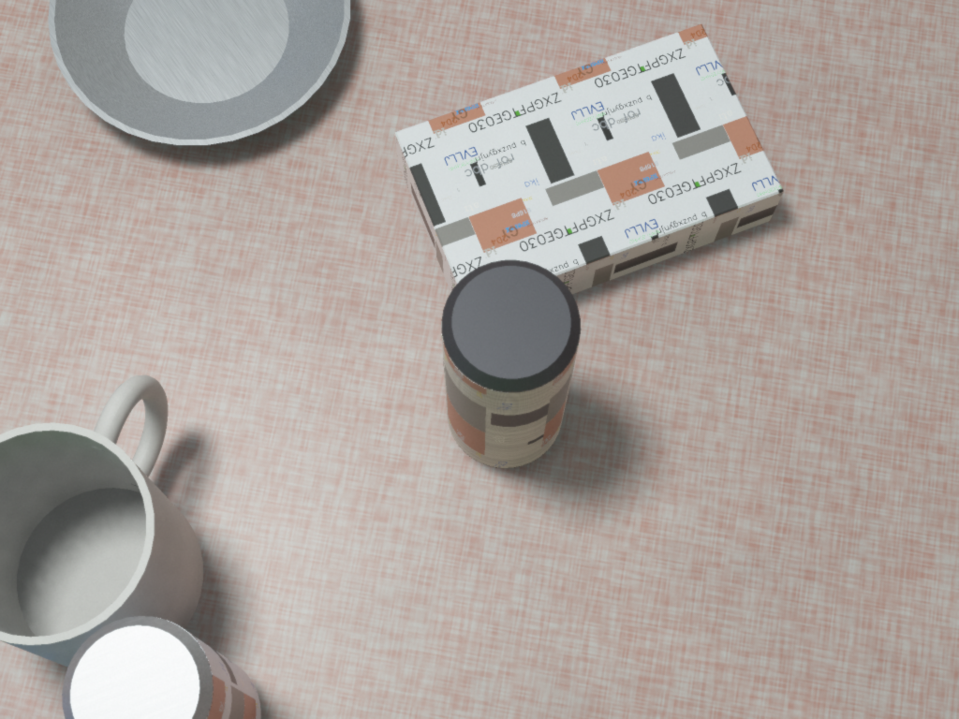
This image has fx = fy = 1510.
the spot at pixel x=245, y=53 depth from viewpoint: 74.6 centimeters
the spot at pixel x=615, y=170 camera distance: 69.2 centimeters
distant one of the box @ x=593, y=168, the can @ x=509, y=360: the box
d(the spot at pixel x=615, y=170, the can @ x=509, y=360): 16.4 centimeters
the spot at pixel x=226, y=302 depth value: 71.1 centimeters
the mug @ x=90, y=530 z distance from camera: 67.5 centimeters
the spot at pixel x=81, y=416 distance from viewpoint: 69.5 centimeters
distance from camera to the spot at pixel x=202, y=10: 75.3 centimeters
